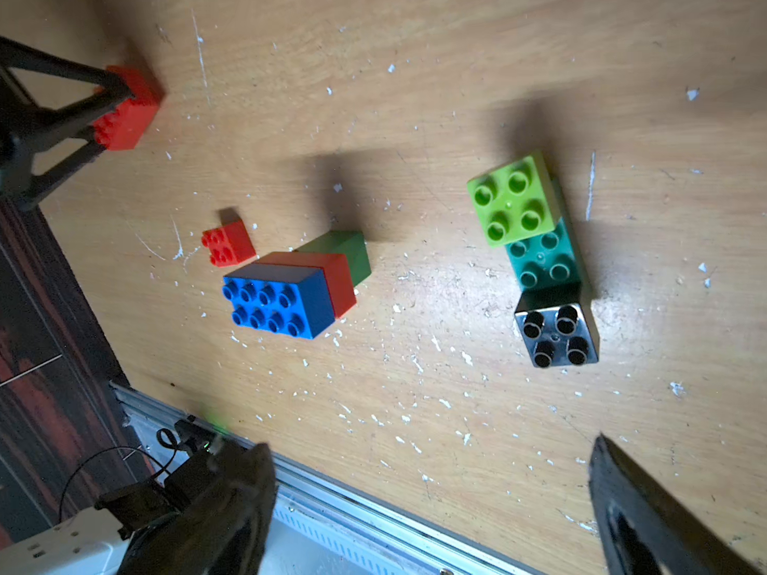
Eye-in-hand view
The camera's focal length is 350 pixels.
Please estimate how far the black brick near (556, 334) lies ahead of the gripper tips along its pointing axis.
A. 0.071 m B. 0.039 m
A
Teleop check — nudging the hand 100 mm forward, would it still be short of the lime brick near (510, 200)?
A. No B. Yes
A
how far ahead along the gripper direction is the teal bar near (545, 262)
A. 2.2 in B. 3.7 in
B
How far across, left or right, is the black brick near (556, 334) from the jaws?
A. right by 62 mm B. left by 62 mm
A
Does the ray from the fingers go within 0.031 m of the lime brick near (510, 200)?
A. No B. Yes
A
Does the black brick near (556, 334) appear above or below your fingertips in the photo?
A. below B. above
B
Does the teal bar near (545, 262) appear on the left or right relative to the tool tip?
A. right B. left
A
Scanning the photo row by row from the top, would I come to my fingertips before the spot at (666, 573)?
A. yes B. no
A
